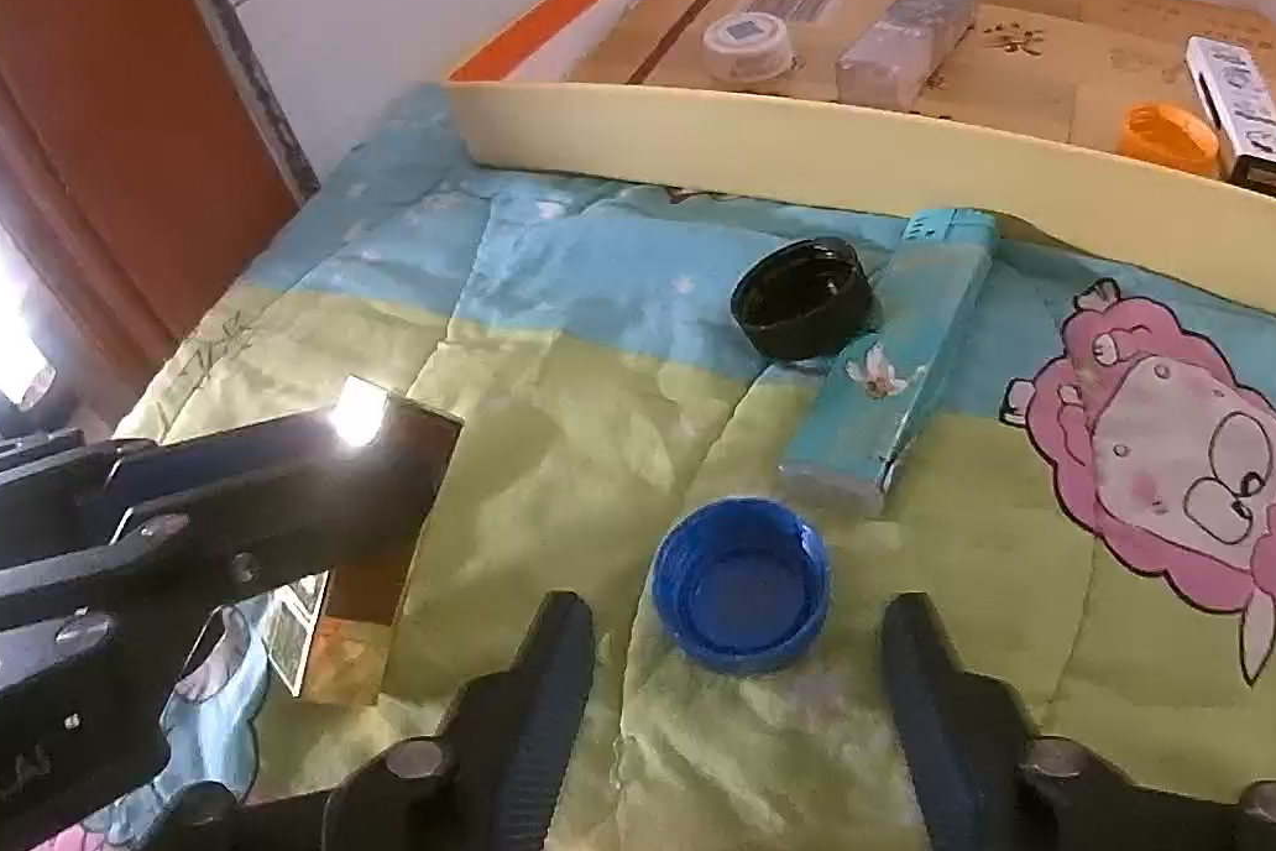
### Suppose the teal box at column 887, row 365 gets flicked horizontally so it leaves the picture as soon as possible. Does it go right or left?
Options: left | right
right

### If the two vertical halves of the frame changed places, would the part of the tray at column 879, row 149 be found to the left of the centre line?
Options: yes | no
yes

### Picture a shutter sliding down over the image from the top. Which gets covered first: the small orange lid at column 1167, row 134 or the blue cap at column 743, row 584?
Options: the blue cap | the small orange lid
the small orange lid

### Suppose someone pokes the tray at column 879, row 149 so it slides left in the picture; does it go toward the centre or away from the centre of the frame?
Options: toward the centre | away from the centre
toward the centre

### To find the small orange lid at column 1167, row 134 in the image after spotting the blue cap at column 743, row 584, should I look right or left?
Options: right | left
right

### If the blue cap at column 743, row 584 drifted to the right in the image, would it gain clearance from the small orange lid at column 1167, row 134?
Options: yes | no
no

